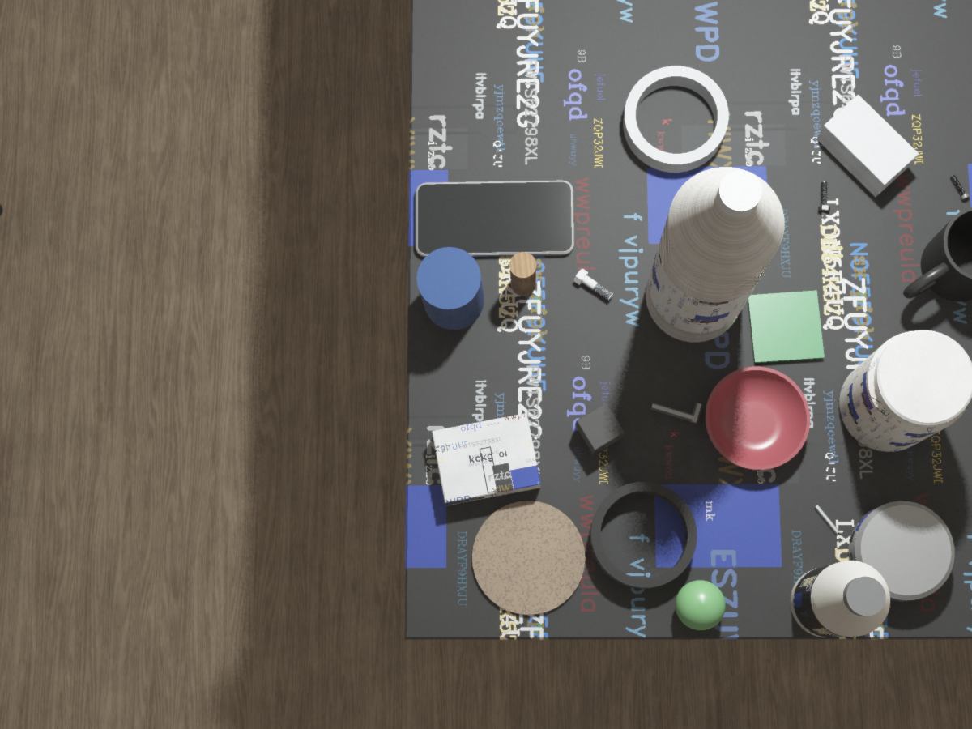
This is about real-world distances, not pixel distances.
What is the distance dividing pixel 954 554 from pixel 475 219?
20.35 inches

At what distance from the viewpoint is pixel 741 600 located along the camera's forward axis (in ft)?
4.199

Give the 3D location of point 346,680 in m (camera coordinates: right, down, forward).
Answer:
(-0.192, 0.434, 1.996)

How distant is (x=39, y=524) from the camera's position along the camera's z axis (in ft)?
6.733

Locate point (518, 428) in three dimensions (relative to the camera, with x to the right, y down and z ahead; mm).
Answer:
(29, 57, 1288)

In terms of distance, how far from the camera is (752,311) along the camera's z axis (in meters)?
1.323

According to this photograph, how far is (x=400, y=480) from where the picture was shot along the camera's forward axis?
80.58 inches

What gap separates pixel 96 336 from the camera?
2102 millimetres

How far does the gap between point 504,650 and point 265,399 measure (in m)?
0.488

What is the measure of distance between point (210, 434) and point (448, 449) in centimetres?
86.1

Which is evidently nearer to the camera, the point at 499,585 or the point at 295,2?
the point at 499,585

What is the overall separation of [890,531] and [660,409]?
0.737 ft

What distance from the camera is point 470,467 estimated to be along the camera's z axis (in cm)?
128.3

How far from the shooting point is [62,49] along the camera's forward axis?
2189 mm

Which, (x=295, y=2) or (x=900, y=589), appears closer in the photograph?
(x=900, y=589)

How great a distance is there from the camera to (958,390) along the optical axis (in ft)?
3.828

